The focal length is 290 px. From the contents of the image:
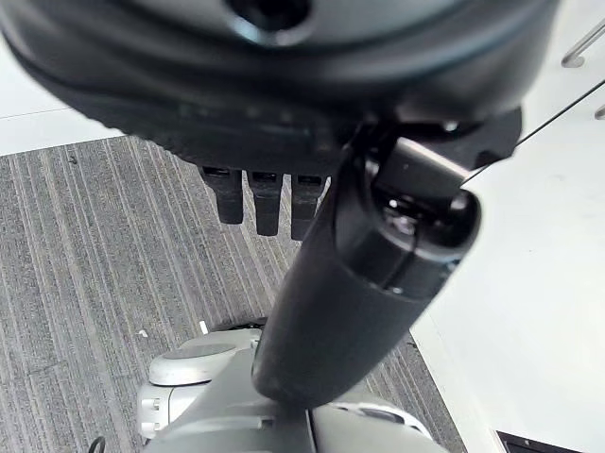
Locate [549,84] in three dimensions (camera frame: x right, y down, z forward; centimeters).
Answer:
(23.6, -15.4, 28.7)

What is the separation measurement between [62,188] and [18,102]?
164 mm

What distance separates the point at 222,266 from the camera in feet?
2.058

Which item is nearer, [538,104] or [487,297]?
[538,104]

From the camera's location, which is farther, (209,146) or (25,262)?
(25,262)

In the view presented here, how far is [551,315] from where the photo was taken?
1.220 ft

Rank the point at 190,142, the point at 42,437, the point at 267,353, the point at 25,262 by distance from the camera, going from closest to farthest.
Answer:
1. the point at 190,142
2. the point at 267,353
3. the point at 42,437
4. the point at 25,262

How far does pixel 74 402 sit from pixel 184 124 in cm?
66.2

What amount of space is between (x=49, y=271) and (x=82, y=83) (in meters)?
0.677

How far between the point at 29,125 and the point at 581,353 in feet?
3.157

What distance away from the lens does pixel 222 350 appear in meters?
0.298

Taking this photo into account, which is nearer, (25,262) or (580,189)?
(580,189)

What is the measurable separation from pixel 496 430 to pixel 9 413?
0.860 metres

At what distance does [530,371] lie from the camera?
430 mm

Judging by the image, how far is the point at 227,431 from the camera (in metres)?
0.089

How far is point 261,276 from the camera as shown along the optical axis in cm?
64.4

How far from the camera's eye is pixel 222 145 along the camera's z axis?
0.063m

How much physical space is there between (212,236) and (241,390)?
552 mm

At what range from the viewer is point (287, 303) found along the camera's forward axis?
69 mm

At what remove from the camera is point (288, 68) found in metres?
0.045

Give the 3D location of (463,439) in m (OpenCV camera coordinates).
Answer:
(0.323, 0.443, 0.626)

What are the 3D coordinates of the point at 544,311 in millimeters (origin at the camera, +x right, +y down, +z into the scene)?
(303, 99, 380)

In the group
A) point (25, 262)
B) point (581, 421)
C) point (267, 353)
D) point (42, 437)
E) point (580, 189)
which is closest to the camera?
point (267, 353)
